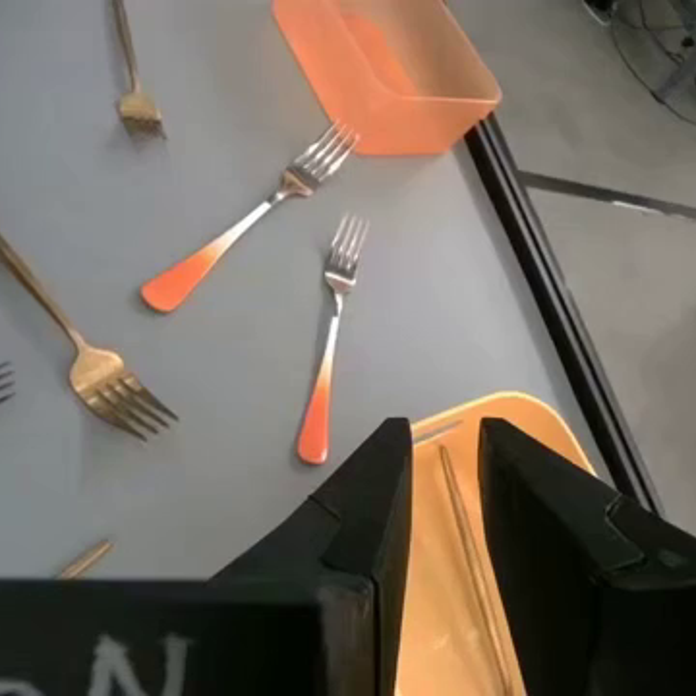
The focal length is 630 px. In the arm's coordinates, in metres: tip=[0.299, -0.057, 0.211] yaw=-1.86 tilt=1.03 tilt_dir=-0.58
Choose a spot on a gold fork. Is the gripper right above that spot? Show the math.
Gold fork: pixel (124, 405)
Spot straight below the gripper: (205, 640)
Offset right in the image ~ -0.058 m
Offset up in the image ~ 0.100 m
Image right, in the arm's axes = (cos(yaw), sin(yaw)) = (cos(-1.86), sin(-1.86)) = (-0.285, -0.958)
Image up, in the arm's axes = (-sin(yaw), cos(yaw)) = (0.958, -0.285)
Move = offset right * image right + offset up * image up = -0.058 * (-0.285, -0.958) + 0.100 * (0.958, -0.285) = (0.112, 0.027) m
Goal = tip + move = (0.299, -0.057) + (0.112, 0.027) = (0.411, -0.030) m
Length of the move = sqrt(0.112**2 + 0.027**2) = 0.115 m
Lined up (within 0.02 m)? 0.115 >= 0.02, so no
